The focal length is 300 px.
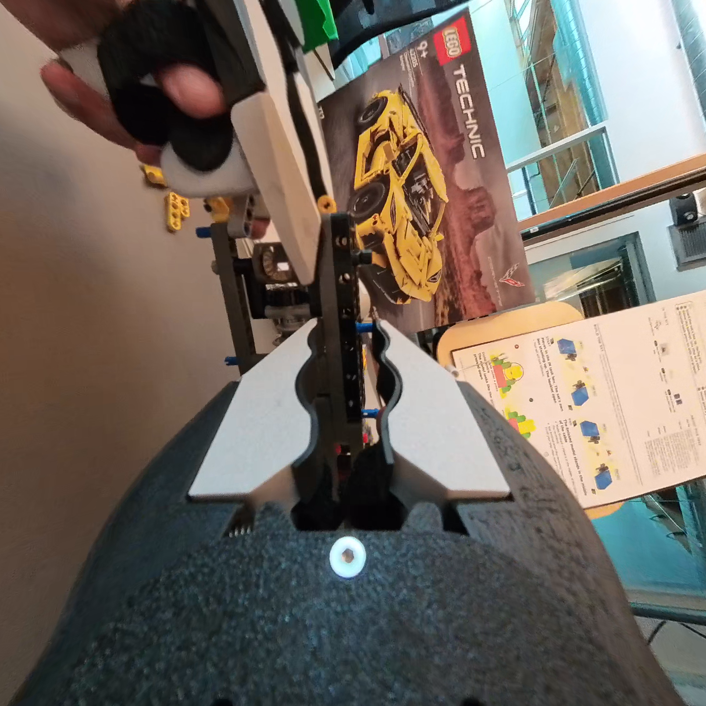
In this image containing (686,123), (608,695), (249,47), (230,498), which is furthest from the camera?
(686,123)

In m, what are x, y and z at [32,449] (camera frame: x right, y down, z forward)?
(-0.144, 0.043, 0.133)

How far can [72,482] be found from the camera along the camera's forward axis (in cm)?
14.3

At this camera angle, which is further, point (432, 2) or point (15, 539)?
point (432, 2)

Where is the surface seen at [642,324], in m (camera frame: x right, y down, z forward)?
(0.457, -0.045, 0.468)

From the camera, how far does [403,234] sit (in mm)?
445

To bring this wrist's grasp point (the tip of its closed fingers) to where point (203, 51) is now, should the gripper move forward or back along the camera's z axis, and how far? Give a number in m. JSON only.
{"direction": "back", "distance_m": 0.053}

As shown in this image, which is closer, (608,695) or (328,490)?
(608,695)

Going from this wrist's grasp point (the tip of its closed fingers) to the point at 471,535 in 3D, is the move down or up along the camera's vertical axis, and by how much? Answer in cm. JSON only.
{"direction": "down", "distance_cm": 5.0}

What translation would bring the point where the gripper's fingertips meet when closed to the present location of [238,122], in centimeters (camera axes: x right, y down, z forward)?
(-3.8, -6.3, -5.2)

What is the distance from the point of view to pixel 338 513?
0.540 feet

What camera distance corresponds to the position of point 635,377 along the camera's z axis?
0.465m

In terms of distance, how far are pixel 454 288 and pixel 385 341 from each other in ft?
1.185

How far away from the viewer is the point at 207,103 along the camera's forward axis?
104 mm

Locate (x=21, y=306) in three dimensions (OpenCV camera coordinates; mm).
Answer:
(-158, -22, 141)

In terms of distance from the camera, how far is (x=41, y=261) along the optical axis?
15.2cm

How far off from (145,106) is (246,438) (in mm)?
128

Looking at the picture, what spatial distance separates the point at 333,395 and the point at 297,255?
2.74 inches

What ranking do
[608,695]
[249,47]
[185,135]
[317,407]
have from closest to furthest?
[608,695] < [249,47] < [185,135] < [317,407]

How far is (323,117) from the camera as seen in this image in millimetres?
453

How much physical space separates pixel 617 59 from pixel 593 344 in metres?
4.441

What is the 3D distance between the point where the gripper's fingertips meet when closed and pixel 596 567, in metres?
0.122

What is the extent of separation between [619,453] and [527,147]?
4176 millimetres

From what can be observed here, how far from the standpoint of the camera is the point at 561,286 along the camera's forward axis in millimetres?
3677

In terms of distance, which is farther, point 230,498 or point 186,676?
point 230,498

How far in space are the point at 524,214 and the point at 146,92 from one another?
16.519 feet

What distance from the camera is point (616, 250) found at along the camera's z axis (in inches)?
133.66
